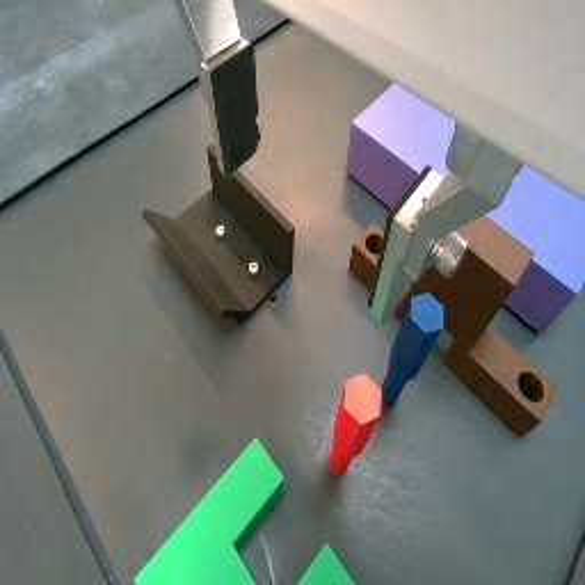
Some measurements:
Prompt: What's the camera depth reading for the brown block at pixel (476, 309)? Reply in plain English.
Response: Looking through the camera, the brown block at pixel (476, 309) is about 25.9 cm away.

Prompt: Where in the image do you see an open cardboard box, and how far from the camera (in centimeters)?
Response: I'd need a view that shows the open cardboard box, and this one doesn't.

Prompt: Length of the straight line joining the surface at (510, 332) and the dark fixture at pixel (225, 241)? Reply in plain English.
Response: A straight line from the surface at (510, 332) to the dark fixture at pixel (225, 241) would be 28.0 cm long.

